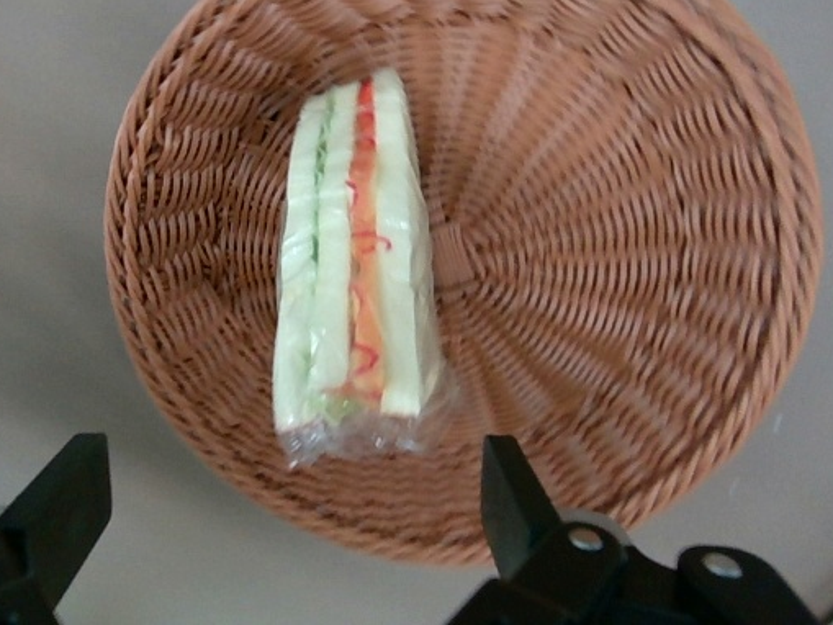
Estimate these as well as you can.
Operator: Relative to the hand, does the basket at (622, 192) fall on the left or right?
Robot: Easy: right.
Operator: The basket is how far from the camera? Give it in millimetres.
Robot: I'd say 284 millimetres.
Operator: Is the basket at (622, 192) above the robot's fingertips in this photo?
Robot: Yes.
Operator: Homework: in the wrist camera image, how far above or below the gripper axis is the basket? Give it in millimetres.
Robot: Shift 53 millimetres up to line up.
